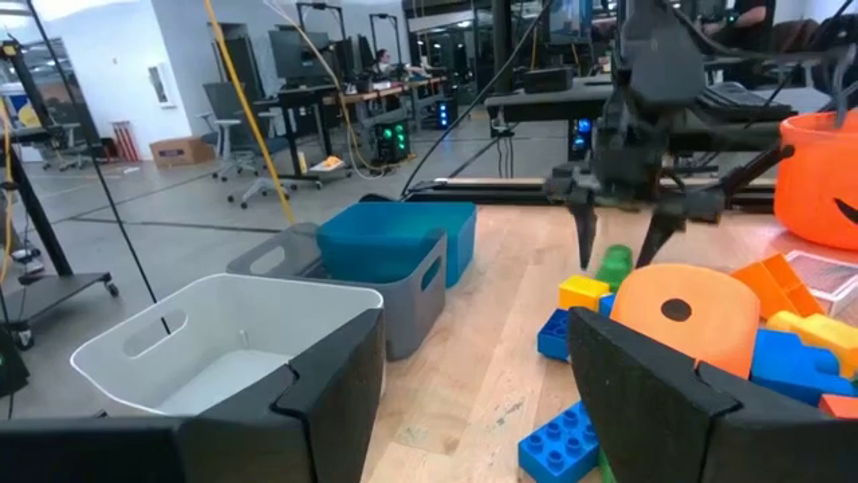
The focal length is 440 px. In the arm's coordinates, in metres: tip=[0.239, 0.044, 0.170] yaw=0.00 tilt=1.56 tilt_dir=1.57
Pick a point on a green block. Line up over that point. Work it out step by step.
Green block: pixel (617, 263)
Spot straight below the gripper: below the picture
Gap right in the picture ≈ 0.166 m
Gap up in the picture ≈ 0.310 m
Picture right, in the arm's axes = (cos(yaw), sin(yaw)) = (cos(0.00), sin(0.00)) = (1.000, 0.000)
Picture up, in the arm's axes = (-sin(yaw), cos(yaw)) = (0.000, 1.000)
Move = gap right · picture right + gap up · picture up = 0.166 · (1.000, 0.000) + 0.310 · (0.000, 1.000) = (0.166, 0.310) m
Target = tip + move = (0.239, 0.044) + (0.166, 0.310) = (0.405, 0.354) m
Distance to move = √(0.166² + 0.310²) = 0.352 m
Lined up to begin with (within 0.02 m)? 0.352 ≥ 0.02, so no
